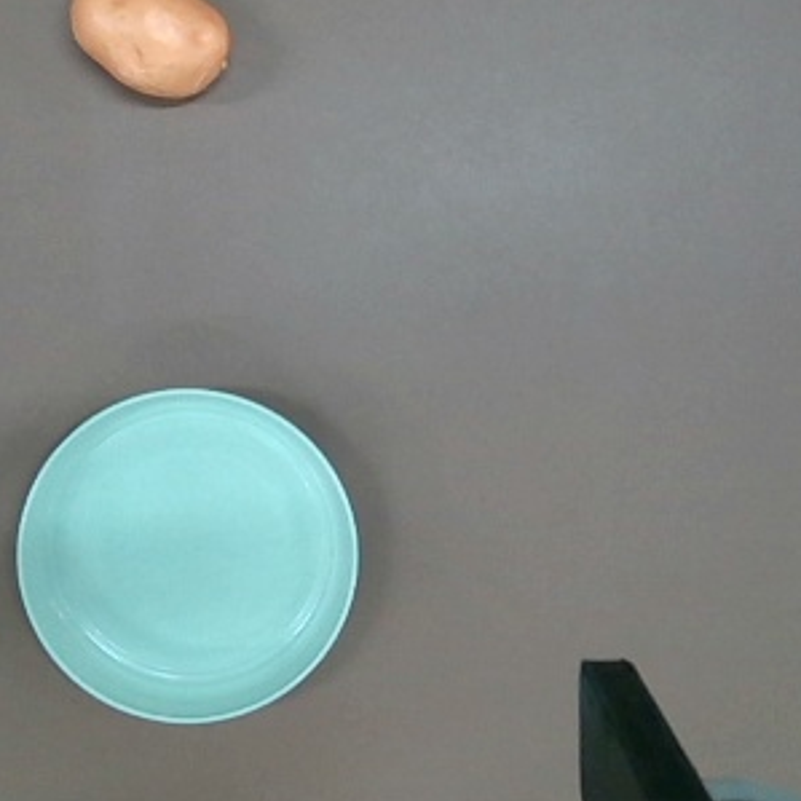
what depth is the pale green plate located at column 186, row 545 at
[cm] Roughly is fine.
~63 centimetres
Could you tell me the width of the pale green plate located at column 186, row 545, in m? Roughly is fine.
~0.20 metres
